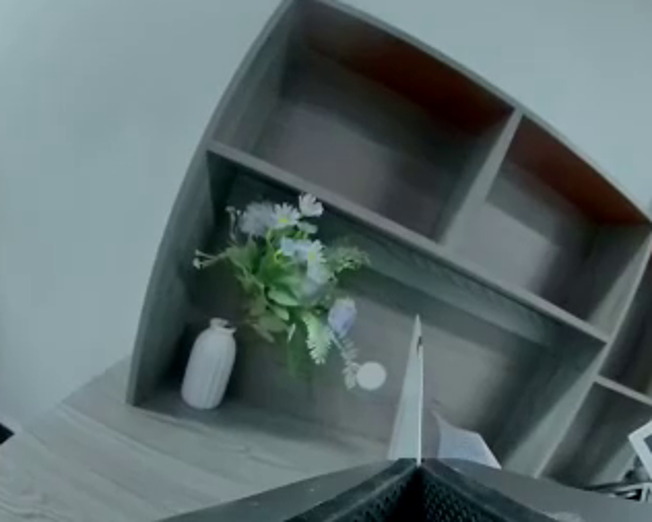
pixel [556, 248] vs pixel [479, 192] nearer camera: Pixel [479, 192]
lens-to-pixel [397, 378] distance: 48.8 cm
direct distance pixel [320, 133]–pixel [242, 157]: 16.5 cm
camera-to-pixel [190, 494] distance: 27.6 cm
